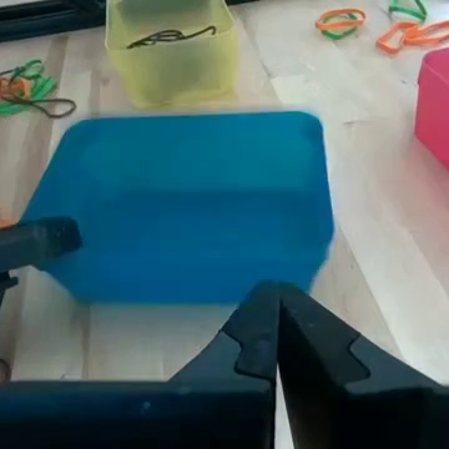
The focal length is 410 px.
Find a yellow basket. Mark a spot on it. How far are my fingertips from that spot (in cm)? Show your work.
Where the fingertips would meet: at (280, 295), depth ≈ 10.9 cm
Yellow basket: at (172, 50), depth ≈ 38.1 cm
Ahead = object depth - fingertip depth = 38.1 - 10.9 = 27.2 cm
Right of the fingertips ≈ -7.5 cm
Down from the fingertips ≈ -18.4 cm
Straight-line distance = sqrt(ahead^2 + right^2 + down^2) = sqrt(27.2^2 + (-7.5)^2 + (-18.4)^2) = 33.7 cm
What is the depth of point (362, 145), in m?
0.367
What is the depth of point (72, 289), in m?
0.257
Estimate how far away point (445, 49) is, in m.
0.332
